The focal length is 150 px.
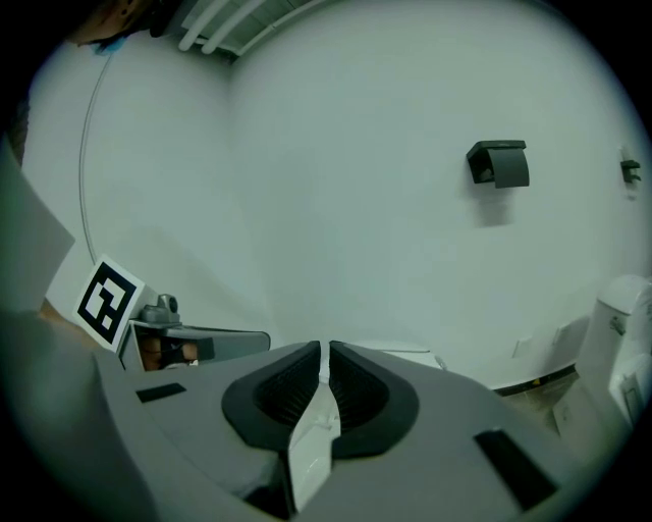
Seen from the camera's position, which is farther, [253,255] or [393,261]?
[253,255]

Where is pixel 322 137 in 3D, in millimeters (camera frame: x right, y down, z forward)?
(-16, -490, 503)

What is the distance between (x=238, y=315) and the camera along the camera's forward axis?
0.718 m

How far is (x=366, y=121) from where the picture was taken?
0.420 m

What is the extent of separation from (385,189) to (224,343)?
0.548 meters

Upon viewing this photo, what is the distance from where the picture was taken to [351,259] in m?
0.572

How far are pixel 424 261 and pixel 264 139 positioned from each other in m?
0.901

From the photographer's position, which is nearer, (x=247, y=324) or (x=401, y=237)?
(x=401, y=237)

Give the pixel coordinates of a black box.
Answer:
[499, 163]

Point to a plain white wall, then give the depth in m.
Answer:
(337, 184), 0.527 m

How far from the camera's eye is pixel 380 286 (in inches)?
21.51

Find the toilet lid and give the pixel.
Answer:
(308, 441)

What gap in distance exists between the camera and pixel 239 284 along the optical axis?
0.753 metres

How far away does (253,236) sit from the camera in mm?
795

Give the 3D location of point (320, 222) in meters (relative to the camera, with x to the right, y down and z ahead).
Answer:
(-0.024, -0.158, 0.595)

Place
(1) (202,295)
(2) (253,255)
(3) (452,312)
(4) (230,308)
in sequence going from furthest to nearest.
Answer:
(2) (253,255) → (4) (230,308) → (1) (202,295) → (3) (452,312)

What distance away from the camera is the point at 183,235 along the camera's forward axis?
53.6cm

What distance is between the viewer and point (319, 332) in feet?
2.424

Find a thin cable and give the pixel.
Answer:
(86, 132)

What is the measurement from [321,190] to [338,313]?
0.519m

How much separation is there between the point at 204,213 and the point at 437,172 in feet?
3.205
